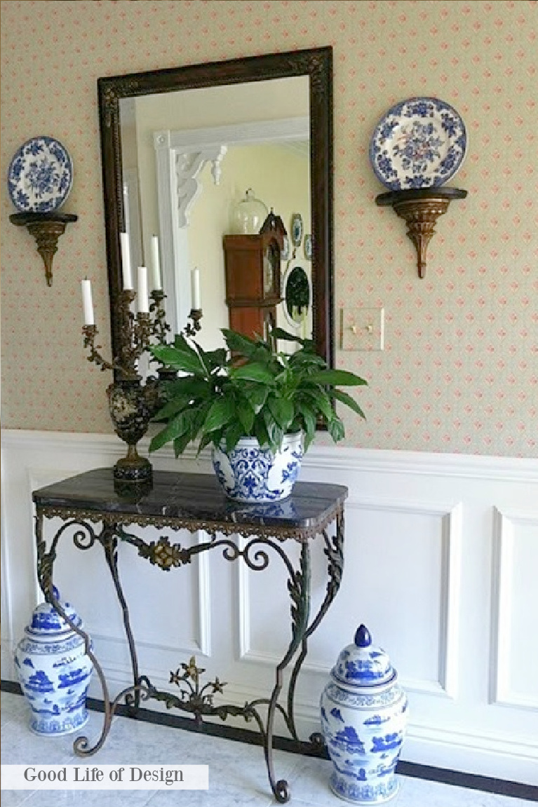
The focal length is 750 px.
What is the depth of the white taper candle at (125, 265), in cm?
199.4
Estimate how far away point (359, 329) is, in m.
2.06
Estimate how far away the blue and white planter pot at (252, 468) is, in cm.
187.0
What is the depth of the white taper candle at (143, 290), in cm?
206.8
